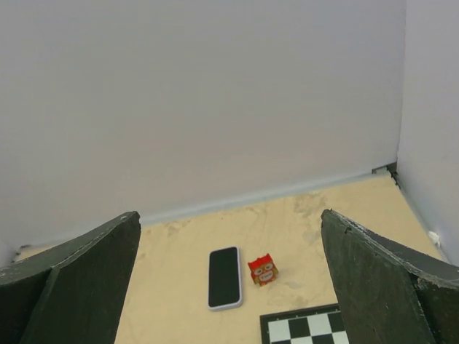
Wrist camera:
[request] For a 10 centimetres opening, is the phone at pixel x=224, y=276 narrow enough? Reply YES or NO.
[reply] YES.
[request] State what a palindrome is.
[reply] A palindrome is a word or phrase that reads the same forwards and backwards.
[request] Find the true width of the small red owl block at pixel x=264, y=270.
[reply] About 5.3 centimetres.
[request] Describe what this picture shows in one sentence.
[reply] Two dark gripper jaws frame a pale wooden surface holding a black phone-like rectangle, a small red block and part of a checkerboard, with plain white walls behind.
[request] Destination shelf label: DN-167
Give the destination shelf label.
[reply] DN-167
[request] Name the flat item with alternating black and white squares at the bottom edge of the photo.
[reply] A checkerboard, only partly in view
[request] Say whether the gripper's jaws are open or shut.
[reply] The gripper's jaws are open, with a wide gap between them.
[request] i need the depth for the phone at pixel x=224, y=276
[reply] About 69.2 centimetres.
